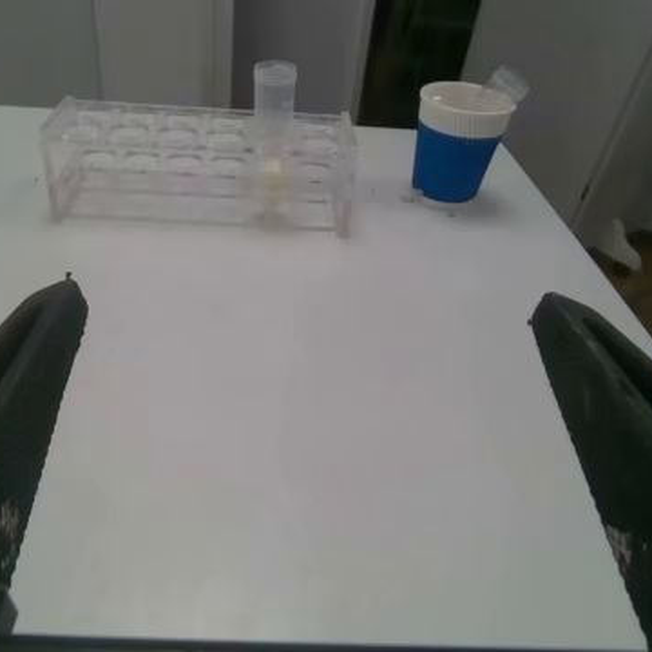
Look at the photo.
Operator: Ignore everything else; how wide is the blue-and-white paper cup? No need to be exact. Tell me briefly.
Robot: Around 6 centimeters across.
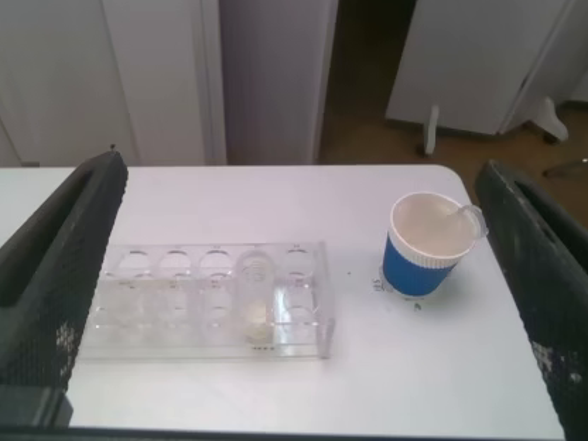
Operator: Ignore everything else; how wide is the cup seen at <437, 229>? No need to be exact. Tell me briefly.
Robot: Around 10 centimeters across.
